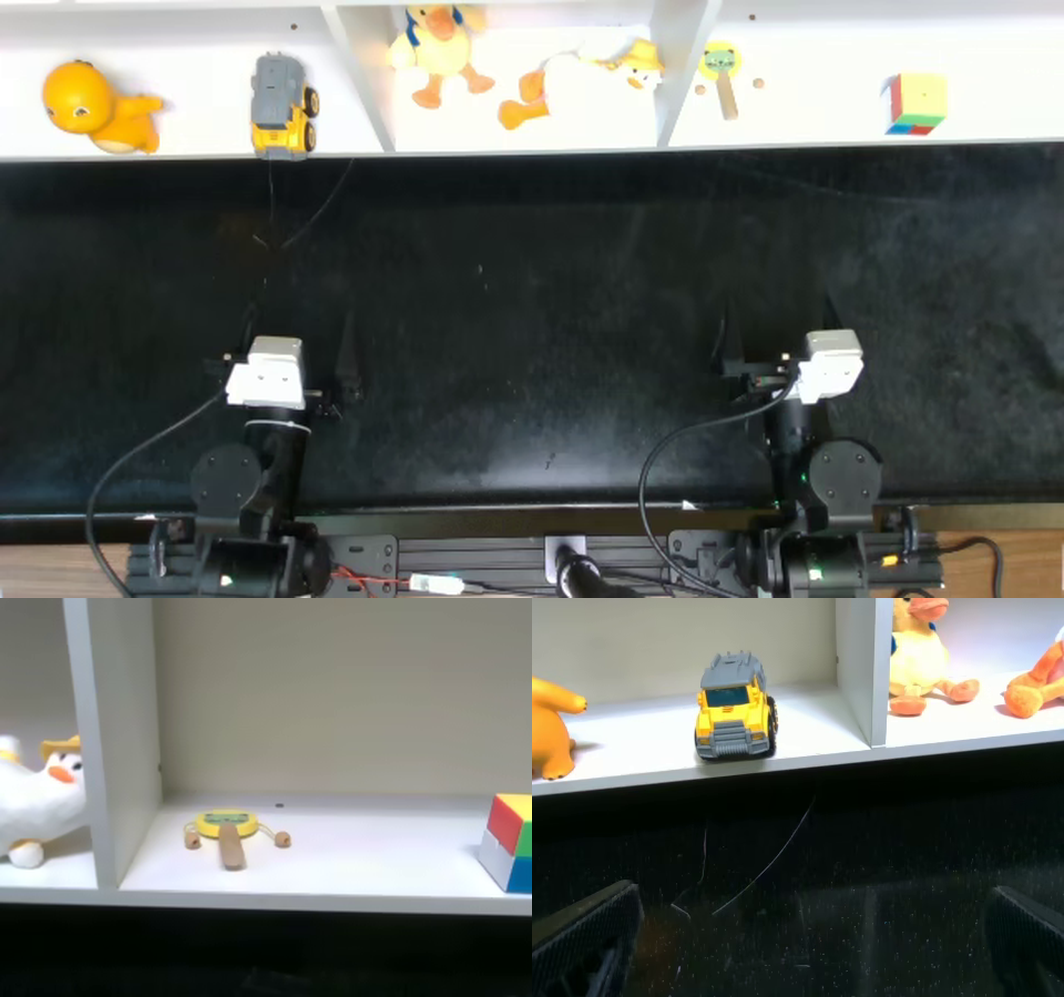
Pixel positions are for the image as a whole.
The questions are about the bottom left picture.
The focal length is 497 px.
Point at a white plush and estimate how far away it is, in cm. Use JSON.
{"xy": [3, 809], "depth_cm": 31.8}
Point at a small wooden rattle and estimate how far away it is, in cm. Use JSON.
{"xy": [231, 831], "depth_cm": 38.2}
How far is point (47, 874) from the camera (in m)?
0.33
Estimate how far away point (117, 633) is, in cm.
30.9
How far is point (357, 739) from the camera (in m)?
0.43
